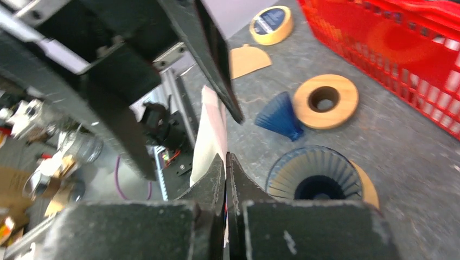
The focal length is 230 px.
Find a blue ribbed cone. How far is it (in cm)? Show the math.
Position in the image: (276, 118)
Edges: (262, 127), (294, 114)
Apparent size = sqrt((294 - 262)^2 + (127 - 114)^2) = 35 px
Actual size: about 6.8 cm
Depth = focal length * actual size / apparent size = 230 * 6.8 / 35 = 44.7 cm
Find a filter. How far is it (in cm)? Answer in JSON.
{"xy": [313, 174], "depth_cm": 28.4}
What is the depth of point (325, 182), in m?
0.282
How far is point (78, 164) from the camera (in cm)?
77.7
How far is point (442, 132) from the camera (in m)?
0.363
